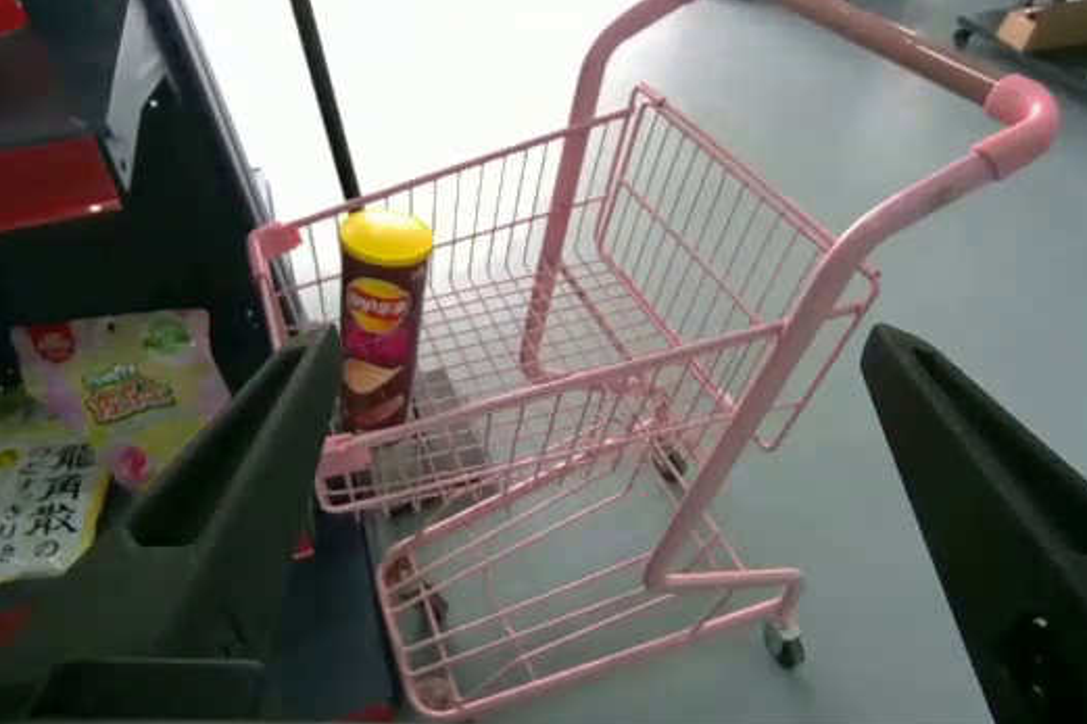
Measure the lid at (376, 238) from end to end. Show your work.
Physical size ≈ 6.6 cm
Edge pixels: (341, 238), (432, 238)
Size in the image = 432 − 341 = 91 px
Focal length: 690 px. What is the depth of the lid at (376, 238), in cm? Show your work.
Depth = focal length × physical size / size in the image = 690 × 6.6 / 91 = 50.0 cm
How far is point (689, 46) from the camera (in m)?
2.76
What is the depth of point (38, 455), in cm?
71.2
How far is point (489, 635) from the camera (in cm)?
110.9
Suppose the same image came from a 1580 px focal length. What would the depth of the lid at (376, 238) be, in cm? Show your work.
Depth = focal length × physical size / size in the image = 1580 × 6.6 / 91 = 114.6 cm
